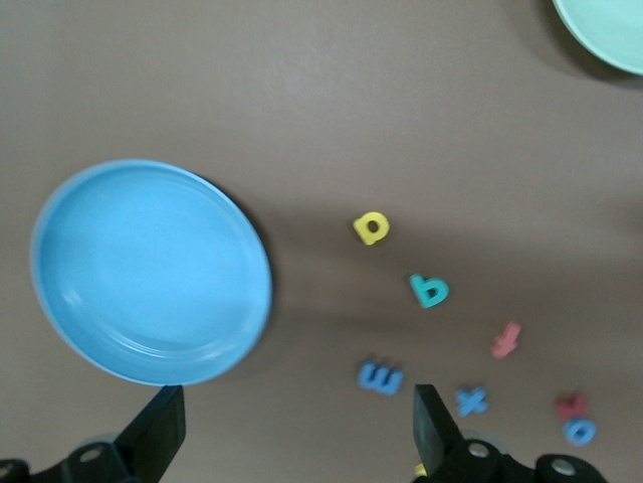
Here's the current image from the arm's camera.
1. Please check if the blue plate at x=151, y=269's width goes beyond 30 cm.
no
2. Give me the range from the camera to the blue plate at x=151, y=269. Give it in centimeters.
34.2 cm
